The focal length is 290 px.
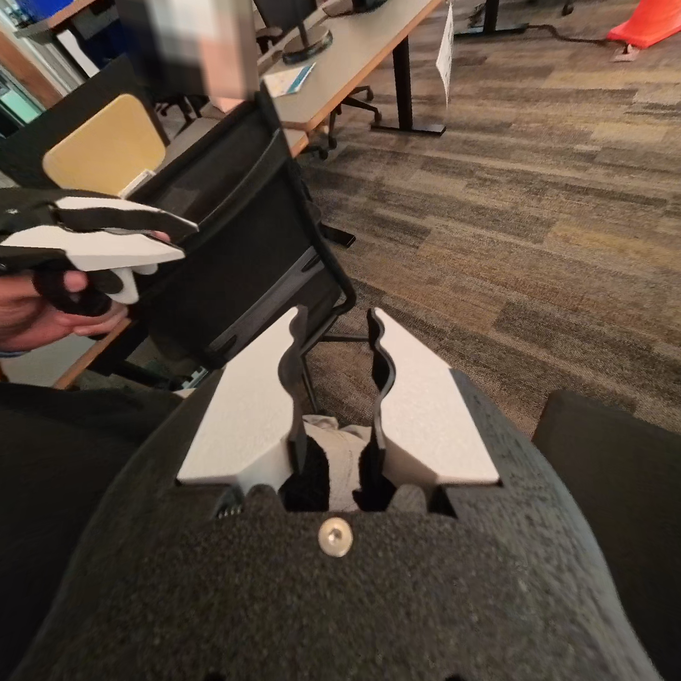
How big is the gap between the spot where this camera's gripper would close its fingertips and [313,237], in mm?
690

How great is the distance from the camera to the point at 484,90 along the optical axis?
1975 millimetres

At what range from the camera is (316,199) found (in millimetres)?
1942

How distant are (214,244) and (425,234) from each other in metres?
1.25

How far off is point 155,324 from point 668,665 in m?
1.43

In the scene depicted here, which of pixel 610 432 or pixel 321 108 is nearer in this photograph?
pixel 610 432

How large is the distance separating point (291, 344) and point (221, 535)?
0.210 feet

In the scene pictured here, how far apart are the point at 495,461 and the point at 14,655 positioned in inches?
8.68

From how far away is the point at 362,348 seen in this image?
52.48 inches

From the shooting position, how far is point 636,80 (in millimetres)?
1616

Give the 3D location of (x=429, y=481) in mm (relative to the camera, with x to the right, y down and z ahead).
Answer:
(20, 31, 63)

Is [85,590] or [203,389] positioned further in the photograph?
[203,389]

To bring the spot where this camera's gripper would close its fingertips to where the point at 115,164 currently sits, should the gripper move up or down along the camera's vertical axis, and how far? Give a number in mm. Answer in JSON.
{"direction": "up", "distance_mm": 547}

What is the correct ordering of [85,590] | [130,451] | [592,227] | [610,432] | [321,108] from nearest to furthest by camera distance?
[85,590], [130,451], [610,432], [321,108], [592,227]

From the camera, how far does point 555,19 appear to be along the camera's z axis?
2137 mm

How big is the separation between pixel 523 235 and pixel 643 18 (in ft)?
5.61

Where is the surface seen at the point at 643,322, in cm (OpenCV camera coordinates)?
(111.6, -6.6, 105.3)

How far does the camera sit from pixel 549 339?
1119mm

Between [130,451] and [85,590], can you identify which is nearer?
[85,590]

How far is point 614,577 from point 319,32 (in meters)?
2.30

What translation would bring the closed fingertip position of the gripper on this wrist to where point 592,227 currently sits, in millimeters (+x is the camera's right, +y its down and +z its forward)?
(1134, -495, 1134)

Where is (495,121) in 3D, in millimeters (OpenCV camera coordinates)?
(977, -1378, 1798)

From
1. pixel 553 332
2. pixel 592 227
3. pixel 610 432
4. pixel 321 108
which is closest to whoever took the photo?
pixel 610 432

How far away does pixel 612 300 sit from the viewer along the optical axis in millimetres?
1118

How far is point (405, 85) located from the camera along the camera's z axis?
177.7 cm

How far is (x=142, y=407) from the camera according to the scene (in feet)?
0.89

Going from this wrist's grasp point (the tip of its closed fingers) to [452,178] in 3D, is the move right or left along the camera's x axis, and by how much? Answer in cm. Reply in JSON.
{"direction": "right", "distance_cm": 65.6}
